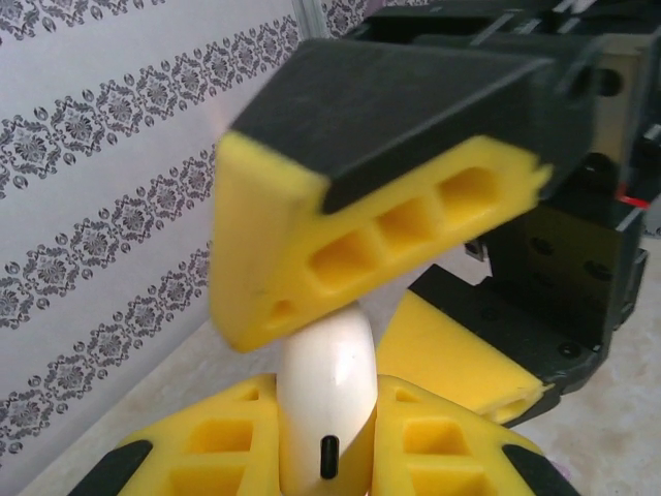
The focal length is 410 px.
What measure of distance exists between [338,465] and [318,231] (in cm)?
4.1

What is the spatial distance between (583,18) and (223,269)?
87 mm

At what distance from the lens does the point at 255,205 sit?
64mm

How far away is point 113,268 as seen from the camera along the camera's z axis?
0.555m

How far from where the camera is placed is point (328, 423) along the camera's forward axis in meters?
0.071

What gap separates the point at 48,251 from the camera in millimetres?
491

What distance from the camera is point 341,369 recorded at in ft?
0.244

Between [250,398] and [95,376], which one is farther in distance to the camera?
[95,376]

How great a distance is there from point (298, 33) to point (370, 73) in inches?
31.08

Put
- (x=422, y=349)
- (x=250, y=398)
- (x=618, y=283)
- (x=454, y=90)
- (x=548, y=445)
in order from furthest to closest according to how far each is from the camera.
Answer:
(x=548, y=445) → (x=422, y=349) → (x=618, y=283) → (x=250, y=398) → (x=454, y=90)

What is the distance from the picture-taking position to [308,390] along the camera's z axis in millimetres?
72

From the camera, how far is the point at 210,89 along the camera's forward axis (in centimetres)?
63.2

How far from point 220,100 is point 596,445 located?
65.4cm

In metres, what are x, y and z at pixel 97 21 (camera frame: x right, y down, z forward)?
(-0.279, -0.284, 0.496)

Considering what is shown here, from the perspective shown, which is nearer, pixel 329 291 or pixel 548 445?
pixel 329 291

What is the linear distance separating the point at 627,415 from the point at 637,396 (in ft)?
0.088

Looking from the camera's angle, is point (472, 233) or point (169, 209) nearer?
point (472, 233)

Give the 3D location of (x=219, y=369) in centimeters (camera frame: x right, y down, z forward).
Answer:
(-14.7, 16.6, 57.1)

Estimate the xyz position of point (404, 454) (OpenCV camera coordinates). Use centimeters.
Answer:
(1.2, 3.1, 6.1)

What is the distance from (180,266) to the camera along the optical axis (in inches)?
25.09

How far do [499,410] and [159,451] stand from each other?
0.106 meters

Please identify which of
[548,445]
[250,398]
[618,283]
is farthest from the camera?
[548,445]

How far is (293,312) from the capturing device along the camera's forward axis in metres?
0.071
